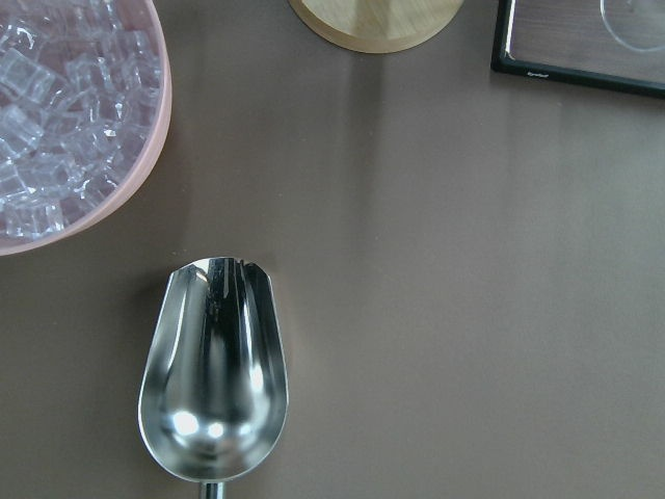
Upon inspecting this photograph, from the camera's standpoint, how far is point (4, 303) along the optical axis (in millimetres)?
345

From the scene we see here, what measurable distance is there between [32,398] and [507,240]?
367 mm

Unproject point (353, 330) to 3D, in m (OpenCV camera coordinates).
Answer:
(0.015, 0.061, 0.357)

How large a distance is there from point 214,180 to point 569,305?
284mm

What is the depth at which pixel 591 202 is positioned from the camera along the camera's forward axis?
0.368 m

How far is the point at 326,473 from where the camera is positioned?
0.354m

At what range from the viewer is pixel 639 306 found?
1.209 ft

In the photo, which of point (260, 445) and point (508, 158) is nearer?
point (260, 445)

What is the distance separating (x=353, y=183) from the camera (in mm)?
360

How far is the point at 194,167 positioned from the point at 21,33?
134 mm

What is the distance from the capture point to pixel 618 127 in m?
0.371

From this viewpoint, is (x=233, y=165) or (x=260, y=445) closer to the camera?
(x=260, y=445)

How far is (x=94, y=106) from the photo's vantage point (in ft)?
0.992

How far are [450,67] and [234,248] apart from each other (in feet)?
0.700

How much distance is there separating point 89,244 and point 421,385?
10.41 inches

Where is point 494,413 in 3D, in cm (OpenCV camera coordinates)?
(12.1, 12.4, 36.1)

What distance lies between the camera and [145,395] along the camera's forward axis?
0.316 meters

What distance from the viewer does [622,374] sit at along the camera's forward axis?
36.7 cm

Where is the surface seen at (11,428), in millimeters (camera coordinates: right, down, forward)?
(-230, 129, 342)

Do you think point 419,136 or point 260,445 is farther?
point 419,136

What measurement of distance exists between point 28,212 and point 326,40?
0.764 feet
